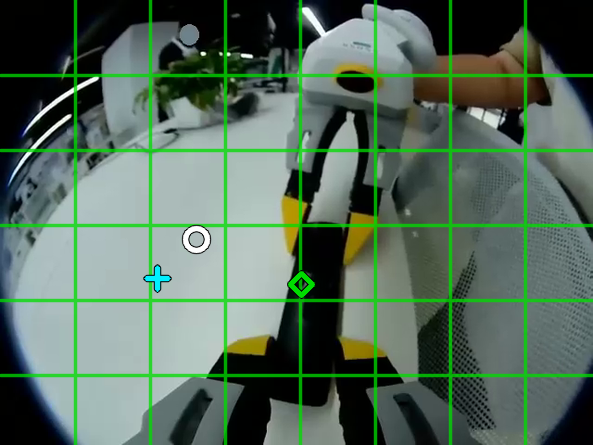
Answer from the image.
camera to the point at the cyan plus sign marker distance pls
0.150 metres.
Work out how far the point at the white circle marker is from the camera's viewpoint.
0.186 metres.
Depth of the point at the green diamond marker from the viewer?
0.133 metres.
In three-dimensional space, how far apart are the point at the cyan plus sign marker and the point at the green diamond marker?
0.145 metres.
